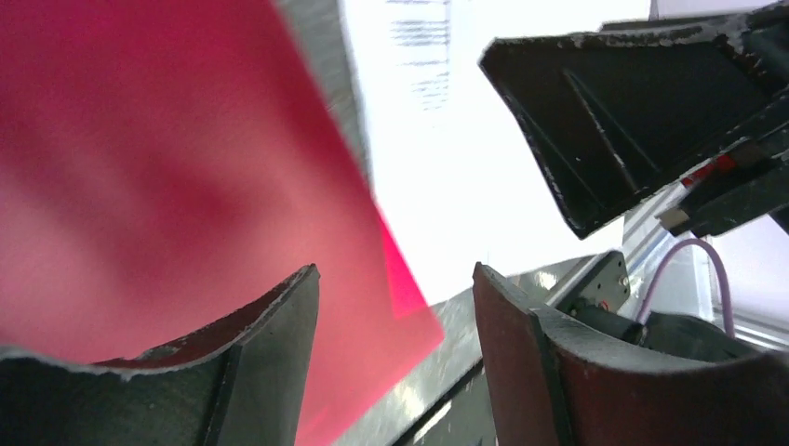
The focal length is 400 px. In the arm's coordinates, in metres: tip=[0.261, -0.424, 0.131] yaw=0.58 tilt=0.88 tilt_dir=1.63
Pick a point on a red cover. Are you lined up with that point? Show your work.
Red cover: pixel (181, 185)
Where the gripper would land if lowered vertically: (298, 229)
Error right in the image ≈ -0.062 m
Error up in the image ≈ 0.029 m
Image right, in the arm's axes = (cos(yaw), sin(yaw)) = (cos(0.58), sin(0.58)) = (0.836, 0.548)
Image up, in the arm's axes = (-sin(yaw), cos(yaw)) = (-0.548, 0.836)
Move = error right * image right + error up * image up = -0.062 * (0.836, 0.548) + 0.029 * (-0.548, 0.836) = (-0.068, -0.010) m
Goal = tip + move = (0.261, -0.424) + (-0.068, -0.010) = (0.193, -0.434) m
Distance to move = sqrt((-0.068)^2 + (-0.010)^2) = 0.069 m
Lined up (within 0.02 m)? 0.069 >= 0.02, so no
